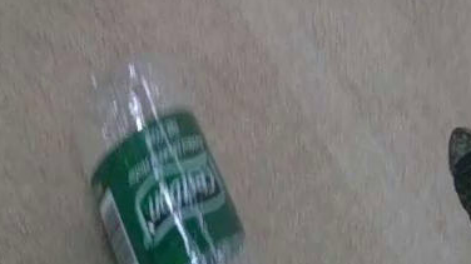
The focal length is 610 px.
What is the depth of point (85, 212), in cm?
28.9
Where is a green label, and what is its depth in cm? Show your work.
Pixel: (168, 213)
Edges: (106, 229), (221, 178)
Span in the image = √((221 - 106)² + (229 - 178)²) = 126 px
Actual span ≈ 5.5 cm
Distance from the camera = focal length × actual span / span in the image = 610 × 5.5 / 126 = 26.6 cm
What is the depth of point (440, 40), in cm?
47.4
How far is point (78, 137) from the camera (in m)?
0.305
